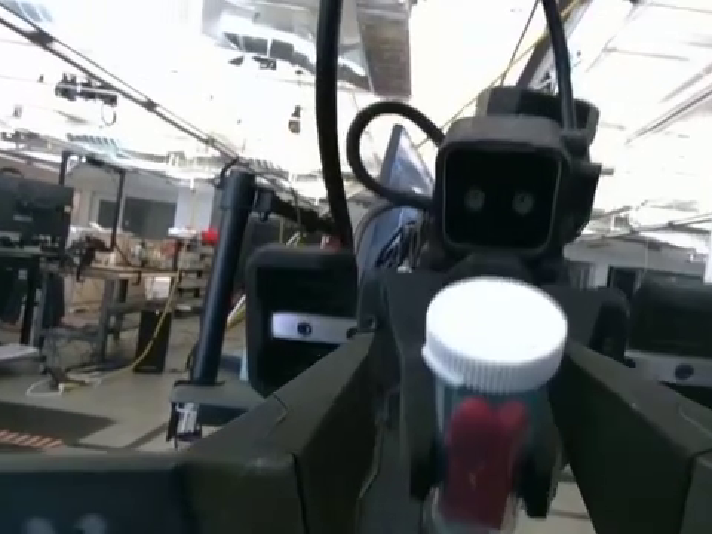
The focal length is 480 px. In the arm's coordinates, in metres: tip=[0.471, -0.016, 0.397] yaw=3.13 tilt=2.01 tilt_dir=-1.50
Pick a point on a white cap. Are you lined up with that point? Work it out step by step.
White cap: at (496, 321)
Going straight down, the gripper lands at: (443, 497)
Error right in the image ≈ 0.003 m
Error up in the image ≈ -0.021 m (measured parallel to the ground, though from here the point appears above the landing spot)
Image right, in the arm's axes = (cos(yaw), sin(yaw)) = (cos(3.13), sin(3.13)) = (-1.000, 0.012)
Image up, in the arm's axes = (-sin(yaw), cos(yaw)) = (-0.012, -1.000)
Move = error right × image right + error up × image up = 0.003 × (-1.000, 0.012) + (-0.021) × (-0.012, -1.000) = (-0.003, 0.021) m
Goal = tip + move = (0.471, -0.016) + (-0.003, 0.021) = (0.468, 0.005) m
Distance to move = √((-0.003)² + 0.021²) = 0.021 m
Lined up (within 0.02 m)? 0.021 ≥ 0.02, so no
